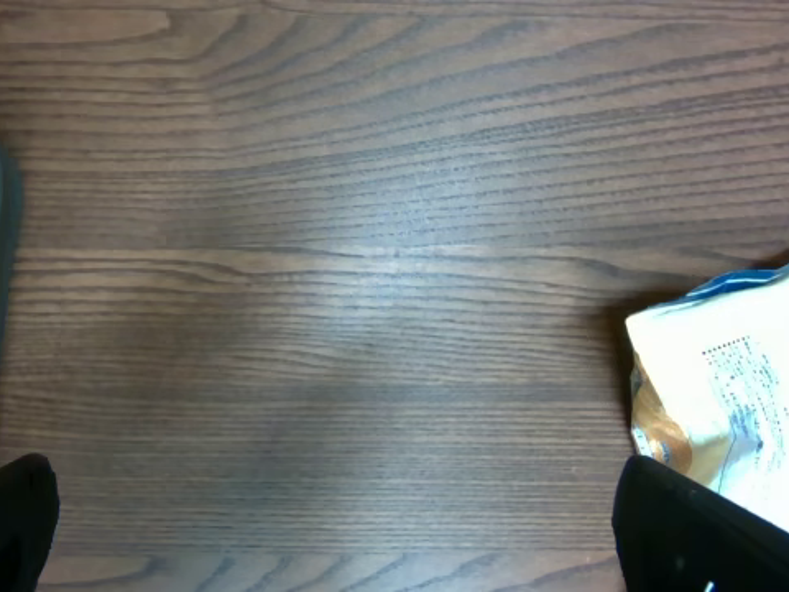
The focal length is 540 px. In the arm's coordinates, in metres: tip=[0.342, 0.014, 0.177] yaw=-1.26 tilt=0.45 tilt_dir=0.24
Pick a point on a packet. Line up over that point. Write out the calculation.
Packet: at (742, 362)
Where the gripper would land: (312, 360)
Gap right in the picture ≈ 0.217 m
Gap up in the picture ≈ 0.003 m
Picture right, in the arm's axes = (cos(yaw), sin(yaw)) = (cos(-1.26), sin(-1.26)) = (0.306, -0.952)
Picture up, in the arm's axes = (-sin(yaw), cos(yaw)) = (0.952, 0.306)
Move = gap right × picture right + gap up × picture up = 0.217 × (0.306, -0.952) + 0.003 × (0.952, 0.306) = (0.069, -0.206) m
New position = tip + move = (0.342, 0.014) + (0.069, -0.206) = (0.411, -0.192) m
Length of the move = √(0.069² + (-0.206)²) = 0.217 m
Lined up to begin with (within 0.02 m)? 0.217 ≥ 0.02, so no
